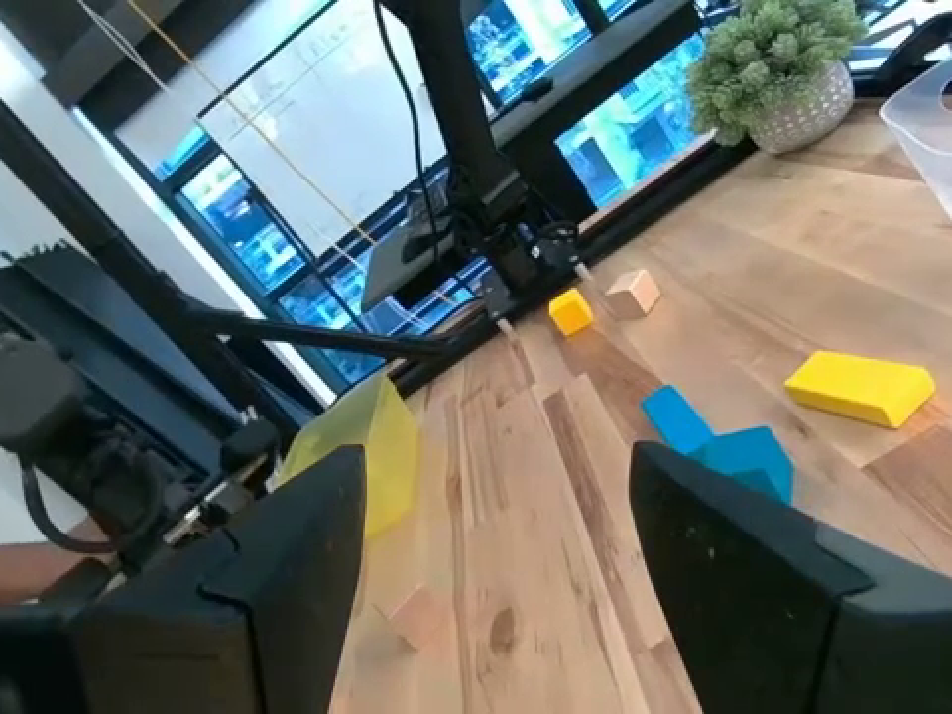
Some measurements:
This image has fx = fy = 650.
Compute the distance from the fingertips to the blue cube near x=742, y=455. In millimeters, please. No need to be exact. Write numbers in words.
Two hundred forty millimetres
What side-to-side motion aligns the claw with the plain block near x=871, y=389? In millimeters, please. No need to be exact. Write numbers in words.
Right: one hundred ninety-three millimetres
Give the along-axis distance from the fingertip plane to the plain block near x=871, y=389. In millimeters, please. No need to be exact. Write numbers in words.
One hundred eighty-six millimetres
